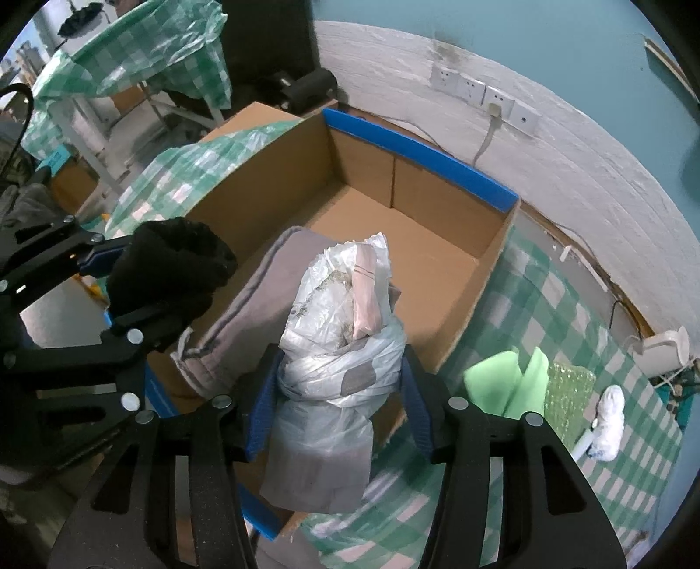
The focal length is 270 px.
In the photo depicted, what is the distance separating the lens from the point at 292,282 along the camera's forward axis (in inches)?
10.25

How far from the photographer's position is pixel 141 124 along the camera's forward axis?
1301mm

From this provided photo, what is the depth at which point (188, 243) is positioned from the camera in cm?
12.0

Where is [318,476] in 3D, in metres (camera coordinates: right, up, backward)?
(-0.008, -0.078, -0.089)

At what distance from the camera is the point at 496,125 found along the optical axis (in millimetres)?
574

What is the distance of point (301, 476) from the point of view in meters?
0.09

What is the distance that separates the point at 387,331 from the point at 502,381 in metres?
0.17

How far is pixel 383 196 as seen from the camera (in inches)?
12.13

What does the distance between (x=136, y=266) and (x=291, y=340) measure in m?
0.07

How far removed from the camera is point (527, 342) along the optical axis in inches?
8.74

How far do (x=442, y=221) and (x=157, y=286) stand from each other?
26.5 centimetres

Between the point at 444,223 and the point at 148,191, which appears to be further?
the point at 148,191

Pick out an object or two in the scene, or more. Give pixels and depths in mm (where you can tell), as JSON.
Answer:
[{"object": "white kettle", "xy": [665, 350]}, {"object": "folded grey cloth", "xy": [258, 302], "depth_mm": 245}, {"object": "green checked tablecloth", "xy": [569, 315], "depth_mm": 224}]

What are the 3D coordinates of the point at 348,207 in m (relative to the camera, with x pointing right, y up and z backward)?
(0.012, 0.094, -0.325)

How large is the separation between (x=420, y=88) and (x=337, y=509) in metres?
0.94

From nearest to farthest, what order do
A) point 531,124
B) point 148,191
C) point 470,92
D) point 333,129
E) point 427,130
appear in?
point 333,129
point 148,191
point 531,124
point 470,92
point 427,130

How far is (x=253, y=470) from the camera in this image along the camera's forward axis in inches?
6.60

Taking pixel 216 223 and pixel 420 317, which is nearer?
pixel 216 223
